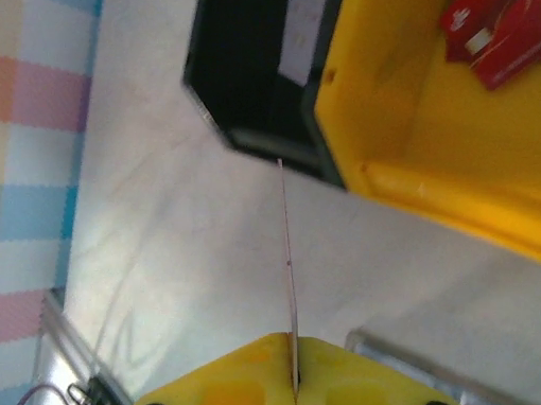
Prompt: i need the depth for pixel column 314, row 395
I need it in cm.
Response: The depth is 7 cm.

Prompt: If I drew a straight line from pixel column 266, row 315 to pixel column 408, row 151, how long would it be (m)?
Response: approx 0.17 m

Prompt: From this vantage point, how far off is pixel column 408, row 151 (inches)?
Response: Somewhere near 10 in.

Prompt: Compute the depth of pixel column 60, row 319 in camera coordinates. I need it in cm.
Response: Maybe 64 cm.

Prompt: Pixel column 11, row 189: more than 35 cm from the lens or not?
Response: yes

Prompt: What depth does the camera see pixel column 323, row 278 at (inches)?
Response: It's 12 in away.

